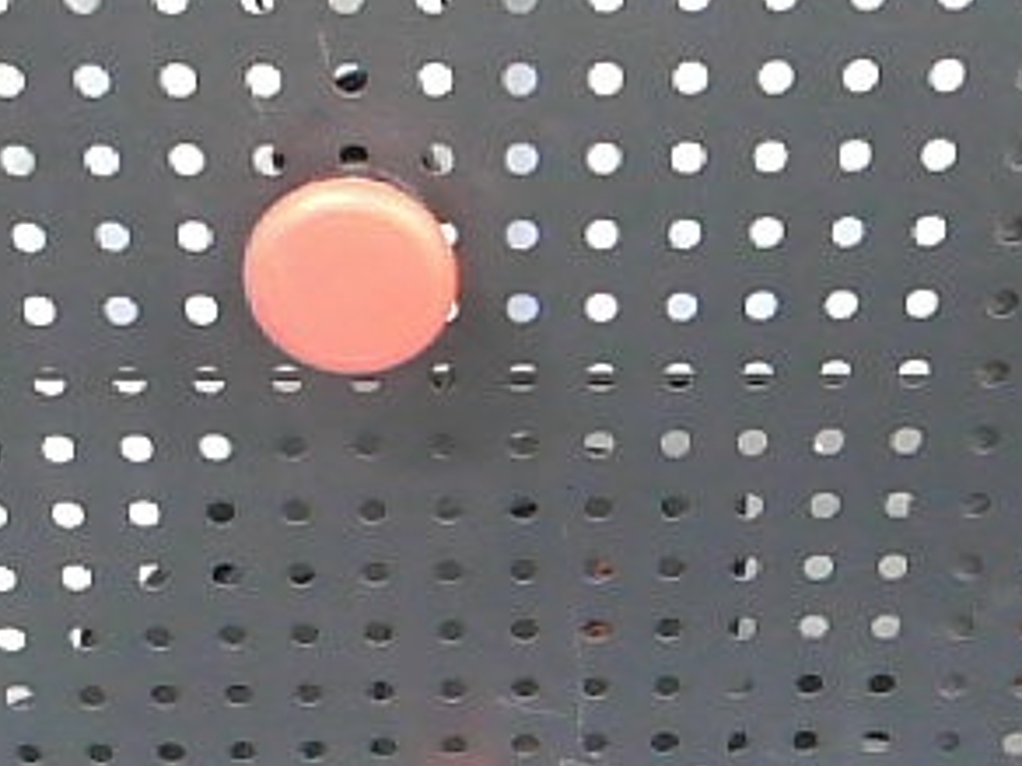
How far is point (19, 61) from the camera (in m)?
0.316
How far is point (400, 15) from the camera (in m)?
0.313
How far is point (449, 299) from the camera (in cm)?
31.4
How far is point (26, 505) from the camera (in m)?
0.358
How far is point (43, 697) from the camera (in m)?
0.380
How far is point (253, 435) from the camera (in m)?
0.351
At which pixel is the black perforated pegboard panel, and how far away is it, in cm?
(320, 348), 31.7 cm
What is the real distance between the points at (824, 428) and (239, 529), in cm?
12.3
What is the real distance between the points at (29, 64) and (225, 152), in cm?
3.9
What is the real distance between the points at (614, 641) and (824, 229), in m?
0.106
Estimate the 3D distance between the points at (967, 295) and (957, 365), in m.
0.015
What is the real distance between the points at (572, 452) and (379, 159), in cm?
7.4
